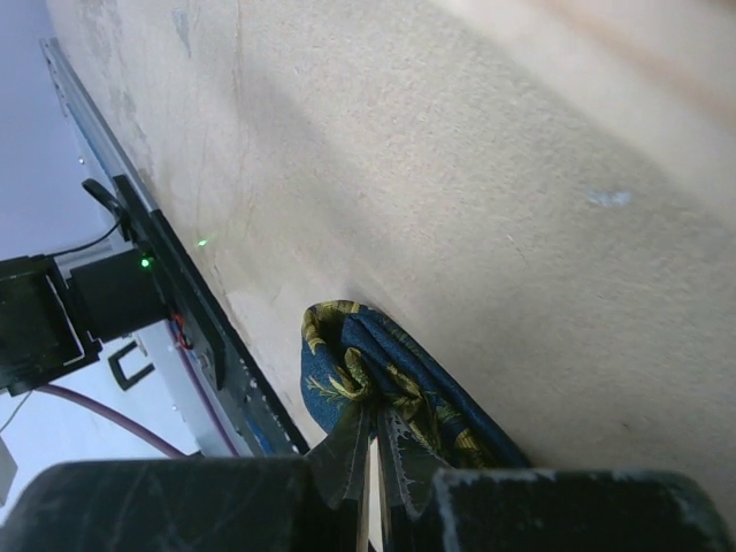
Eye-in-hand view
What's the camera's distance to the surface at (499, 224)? 0.100 m.
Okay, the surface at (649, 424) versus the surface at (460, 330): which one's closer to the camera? The surface at (649, 424).
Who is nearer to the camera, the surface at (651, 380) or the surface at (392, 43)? The surface at (651, 380).
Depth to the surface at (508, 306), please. 0.106 m.
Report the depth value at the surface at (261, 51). 0.155 m.
